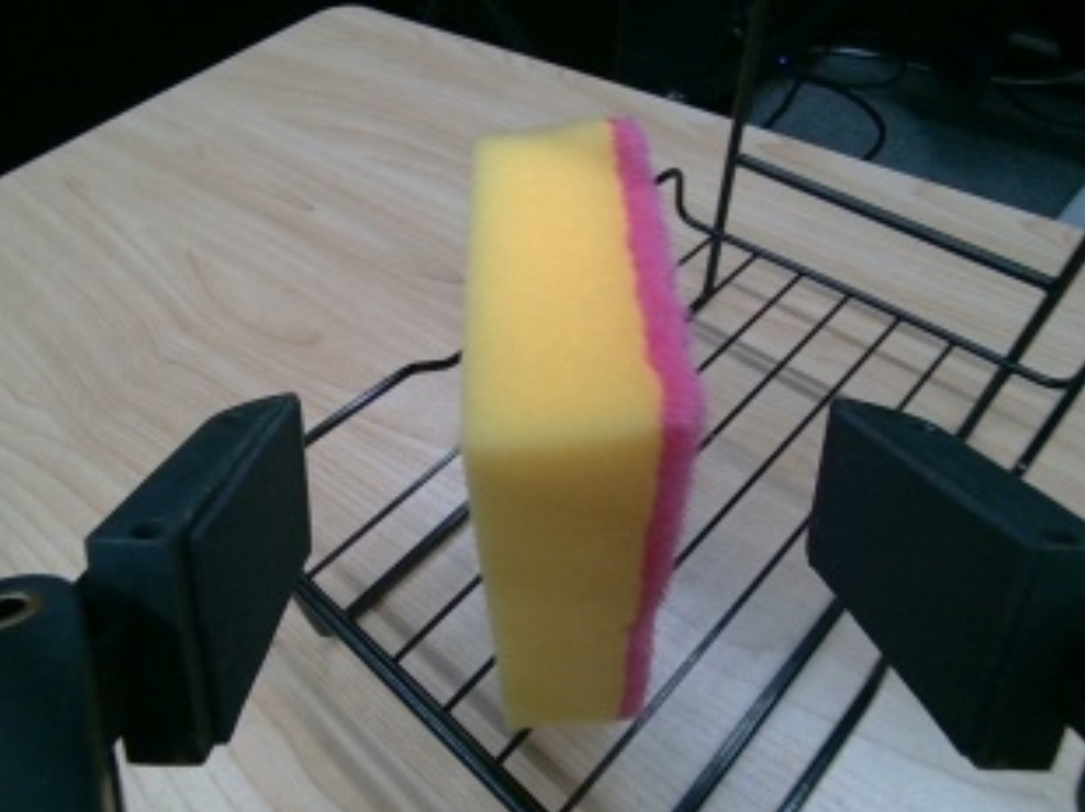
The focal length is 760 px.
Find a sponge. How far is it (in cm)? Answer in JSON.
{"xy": [572, 421], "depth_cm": 9.0}
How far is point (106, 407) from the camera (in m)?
0.300
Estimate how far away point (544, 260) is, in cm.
10.7
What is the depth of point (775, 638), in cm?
21.6
